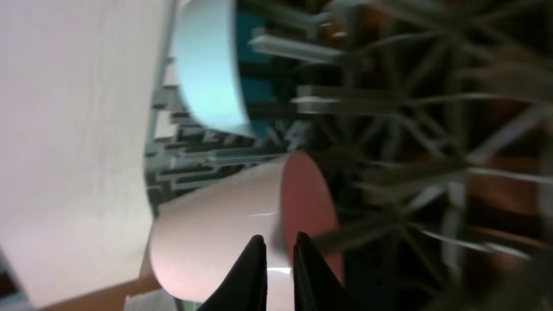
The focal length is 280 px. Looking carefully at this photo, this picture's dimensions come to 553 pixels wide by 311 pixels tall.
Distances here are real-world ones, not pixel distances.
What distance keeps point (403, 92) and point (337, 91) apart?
5.3 cm

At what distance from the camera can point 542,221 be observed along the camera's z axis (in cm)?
13.0

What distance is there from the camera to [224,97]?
0.181 metres

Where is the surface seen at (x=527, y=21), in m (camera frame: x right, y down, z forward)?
(0.115, -0.060, 0.126)

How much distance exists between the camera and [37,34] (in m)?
0.368

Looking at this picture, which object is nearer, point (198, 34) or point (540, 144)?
point (540, 144)

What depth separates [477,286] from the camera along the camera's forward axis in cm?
15.2

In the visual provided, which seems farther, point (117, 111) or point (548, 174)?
point (117, 111)

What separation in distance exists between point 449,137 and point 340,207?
0.294 ft

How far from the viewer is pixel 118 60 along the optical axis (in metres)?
0.439

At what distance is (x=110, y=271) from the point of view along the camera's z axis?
1073 millimetres

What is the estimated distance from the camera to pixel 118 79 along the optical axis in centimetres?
46.4

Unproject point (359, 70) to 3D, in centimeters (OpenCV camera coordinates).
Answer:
(6.2, -6.1, 20.2)

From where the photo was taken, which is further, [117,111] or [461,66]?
[117,111]

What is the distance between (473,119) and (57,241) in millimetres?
970

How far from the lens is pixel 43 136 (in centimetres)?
49.1

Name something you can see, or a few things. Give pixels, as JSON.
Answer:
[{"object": "pink cup", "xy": [216, 238]}]

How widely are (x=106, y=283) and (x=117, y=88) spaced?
3.389 feet
